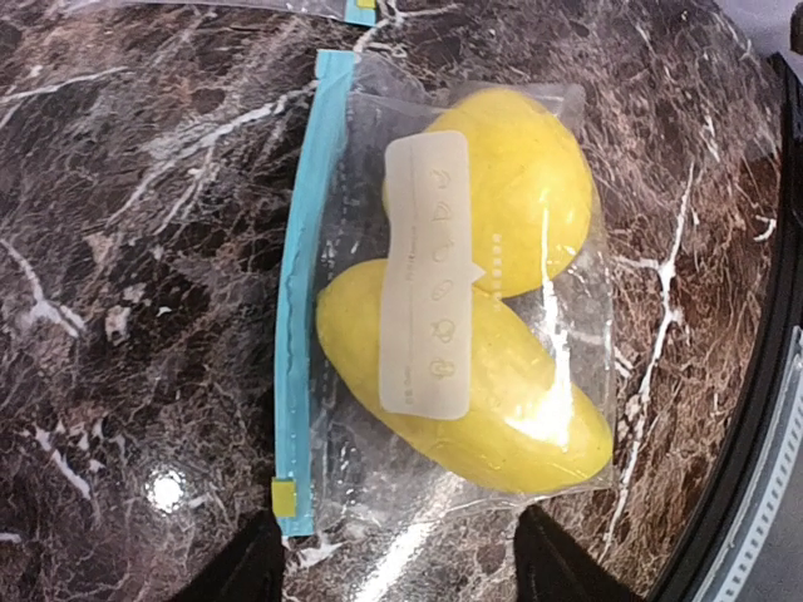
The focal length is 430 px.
Tell me the horizontal and vertical moves to align the end effector with the bag located at <444, 319>.
1. right: 0.01 m, then down: 0.03 m
2. right: 0.01 m, then up: 0.03 m
Answer:
2. right: 0.01 m, then up: 0.03 m
What's the along-axis gap between the gripper tips and the bag located at <444, 319>?
1. 0.02 m
2. 0.05 m
Answer:
2. 0.05 m
